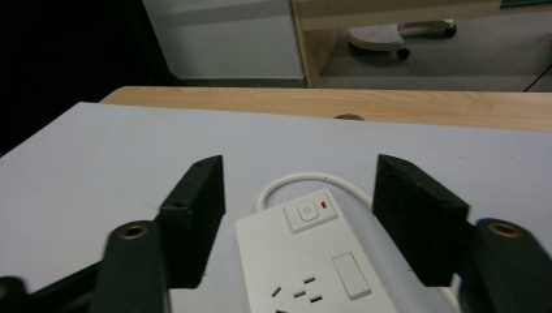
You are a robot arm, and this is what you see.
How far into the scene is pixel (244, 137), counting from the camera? Pixel (244, 137) is at a depth of 14.2 inches.
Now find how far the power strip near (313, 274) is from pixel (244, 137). The vector from pixel (244, 137) to the power strip near (313, 274) has a length of 8.3 inches.
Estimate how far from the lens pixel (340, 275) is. The estimated depth of pixel (340, 275) from the camera is 7.2 inches.
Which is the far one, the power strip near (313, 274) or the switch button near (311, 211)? Between the power strip near (313, 274) and the switch button near (311, 211), the greater distance from the camera belongs to the switch button.
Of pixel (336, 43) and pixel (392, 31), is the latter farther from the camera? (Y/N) N.
